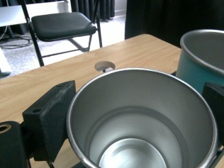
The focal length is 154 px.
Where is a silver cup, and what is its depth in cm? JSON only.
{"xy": [140, 117], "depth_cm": 11.6}
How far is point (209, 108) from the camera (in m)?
0.078
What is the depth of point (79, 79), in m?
0.332
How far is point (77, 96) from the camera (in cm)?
8.0
